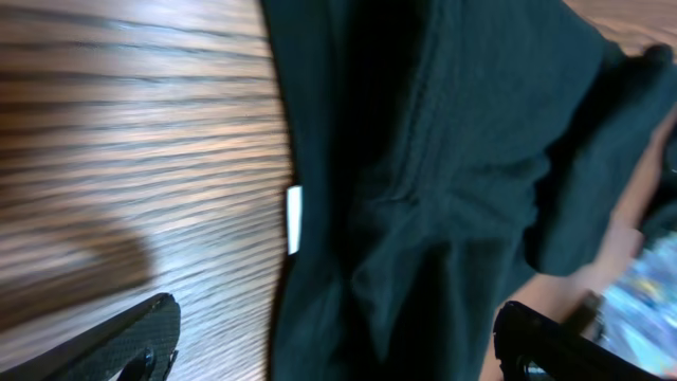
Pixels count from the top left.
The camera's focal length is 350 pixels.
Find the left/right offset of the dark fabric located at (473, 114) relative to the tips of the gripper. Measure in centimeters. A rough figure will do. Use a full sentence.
Seen from the wrist camera, the dark fabric located at (473, 114) is offset from the fingertips by 6 centimeters right.
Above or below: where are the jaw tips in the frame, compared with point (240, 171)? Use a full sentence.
In the frame, the jaw tips are below point (240, 171).
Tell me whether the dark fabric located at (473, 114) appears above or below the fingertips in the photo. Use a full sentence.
In the photo, the dark fabric located at (473, 114) is above the fingertips.
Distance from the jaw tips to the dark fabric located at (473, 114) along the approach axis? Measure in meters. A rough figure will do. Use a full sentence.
In the gripper's forward direction, the gap from the tips to the dark fabric located at (473, 114) measures 0.08 meters.
